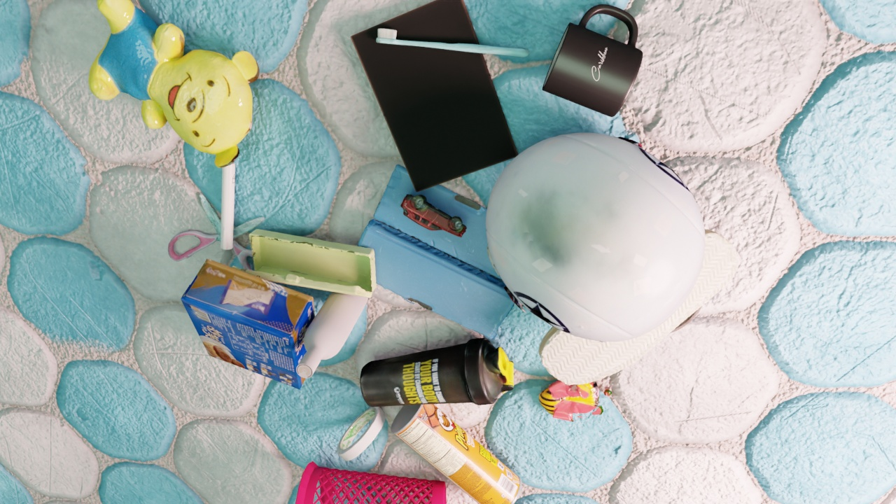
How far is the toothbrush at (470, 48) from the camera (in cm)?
75.5
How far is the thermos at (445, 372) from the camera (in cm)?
94.2
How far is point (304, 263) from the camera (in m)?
0.853
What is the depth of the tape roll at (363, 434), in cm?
100.8
